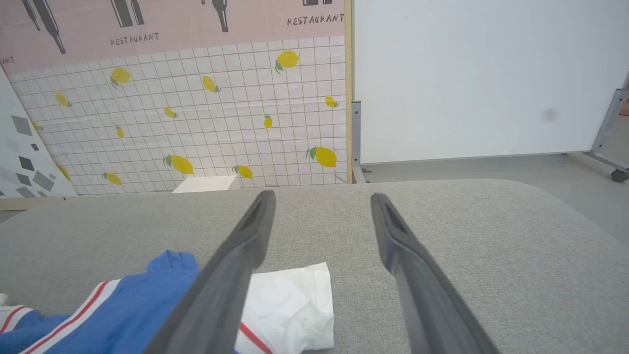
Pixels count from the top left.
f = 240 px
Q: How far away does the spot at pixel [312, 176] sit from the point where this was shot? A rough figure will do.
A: 90 cm
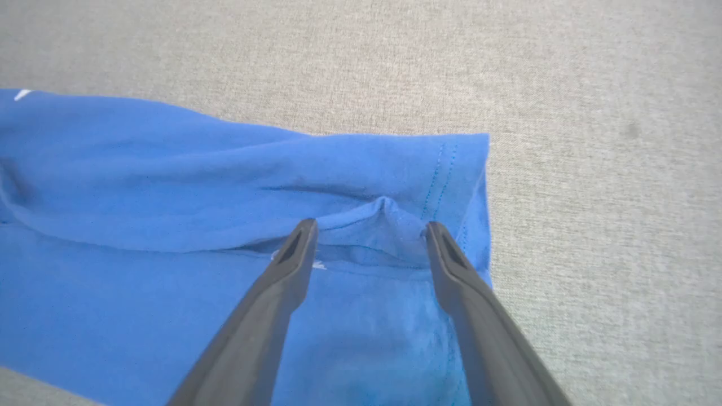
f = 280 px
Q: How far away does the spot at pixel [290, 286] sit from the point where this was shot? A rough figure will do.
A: 8 cm
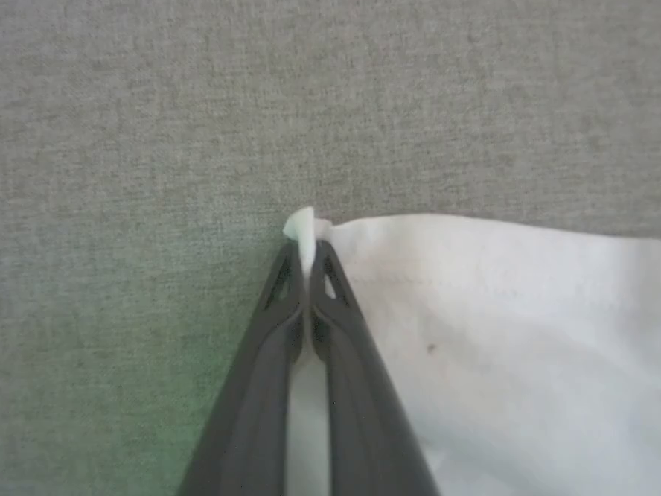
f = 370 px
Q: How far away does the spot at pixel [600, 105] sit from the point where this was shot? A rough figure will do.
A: 12 cm
